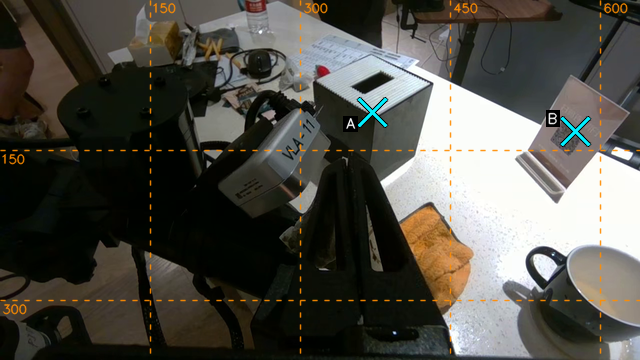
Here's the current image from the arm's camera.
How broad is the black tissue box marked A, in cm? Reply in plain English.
Just about 18.9 cm.

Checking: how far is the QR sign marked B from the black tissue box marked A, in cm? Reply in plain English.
32.8 cm

